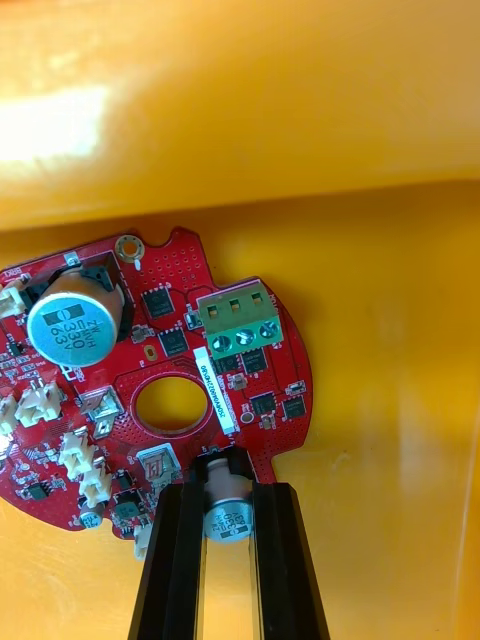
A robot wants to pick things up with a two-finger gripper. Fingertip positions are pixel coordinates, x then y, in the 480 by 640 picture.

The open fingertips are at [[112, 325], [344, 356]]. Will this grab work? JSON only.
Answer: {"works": false, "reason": "blocked"}

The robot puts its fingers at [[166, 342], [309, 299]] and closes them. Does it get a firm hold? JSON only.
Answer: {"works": true}

